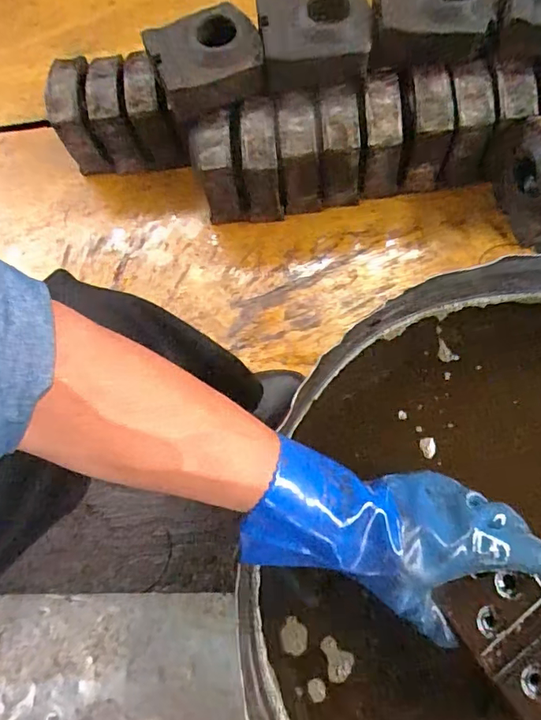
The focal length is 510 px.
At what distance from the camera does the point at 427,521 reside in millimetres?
383

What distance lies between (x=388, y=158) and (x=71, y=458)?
0.79 metres

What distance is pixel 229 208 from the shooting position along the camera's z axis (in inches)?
39.99

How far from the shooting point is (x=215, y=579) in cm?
77.3

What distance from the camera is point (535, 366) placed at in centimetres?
59.1

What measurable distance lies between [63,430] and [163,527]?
0.57m

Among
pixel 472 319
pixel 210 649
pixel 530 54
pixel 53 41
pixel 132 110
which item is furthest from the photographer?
pixel 53 41

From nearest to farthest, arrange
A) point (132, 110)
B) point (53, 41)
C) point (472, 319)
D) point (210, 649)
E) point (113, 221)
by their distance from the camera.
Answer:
point (472, 319)
point (210, 649)
point (132, 110)
point (113, 221)
point (53, 41)

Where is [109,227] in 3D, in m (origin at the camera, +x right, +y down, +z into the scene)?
(-0.346, -0.285, 1.090)

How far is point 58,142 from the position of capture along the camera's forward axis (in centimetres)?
113.8

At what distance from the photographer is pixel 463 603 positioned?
38.3cm

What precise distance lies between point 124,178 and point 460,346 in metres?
0.81

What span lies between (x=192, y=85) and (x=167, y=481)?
755mm

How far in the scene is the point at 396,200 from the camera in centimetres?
100.4

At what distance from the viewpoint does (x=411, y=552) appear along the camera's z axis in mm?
365

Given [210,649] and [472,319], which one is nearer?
[472,319]

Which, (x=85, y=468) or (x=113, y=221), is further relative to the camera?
(x=113, y=221)

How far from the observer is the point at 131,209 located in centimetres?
109.2

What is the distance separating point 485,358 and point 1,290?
1.734 feet

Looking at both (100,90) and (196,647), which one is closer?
(196,647)

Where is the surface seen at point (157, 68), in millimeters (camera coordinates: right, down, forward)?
(-192, -495, 862)

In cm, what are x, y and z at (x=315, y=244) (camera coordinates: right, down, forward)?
(8.9, -23.1, 101.3)

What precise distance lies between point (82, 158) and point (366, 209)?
1.994ft
